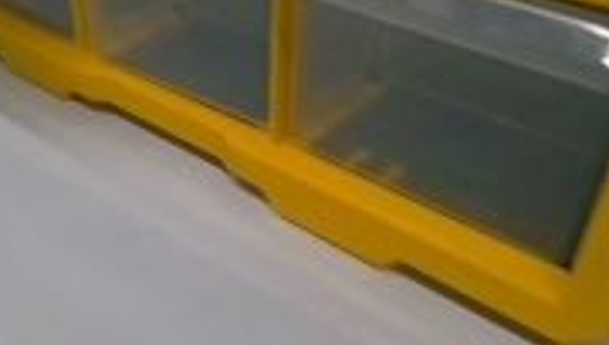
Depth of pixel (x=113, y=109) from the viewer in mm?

Maybe 355 mm.

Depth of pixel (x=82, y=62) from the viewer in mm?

Maybe 345 mm.

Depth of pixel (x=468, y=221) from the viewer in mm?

Maybe 255 mm.

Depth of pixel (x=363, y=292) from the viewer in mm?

Maybe 261 mm.

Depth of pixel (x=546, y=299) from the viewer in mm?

Maybe 232 mm.

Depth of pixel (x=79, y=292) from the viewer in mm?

Maybe 254 mm.

